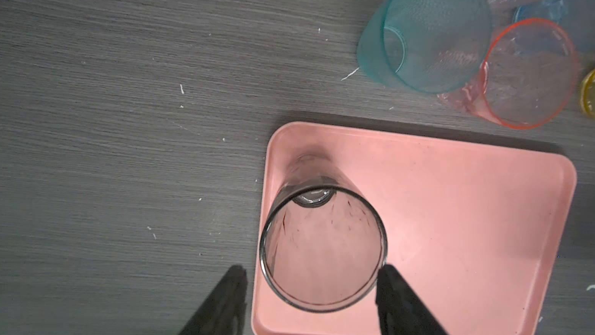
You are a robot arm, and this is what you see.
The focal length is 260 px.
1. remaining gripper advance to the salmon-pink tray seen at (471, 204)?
188 mm
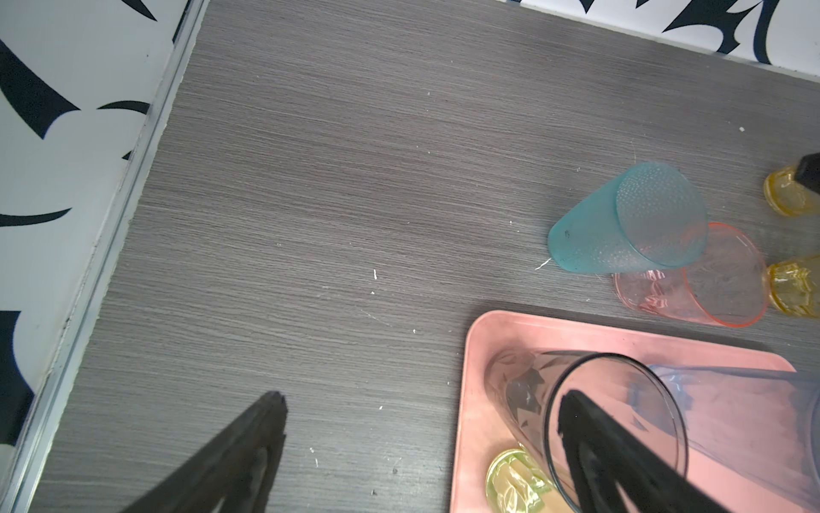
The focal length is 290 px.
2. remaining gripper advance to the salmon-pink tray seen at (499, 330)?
167 mm
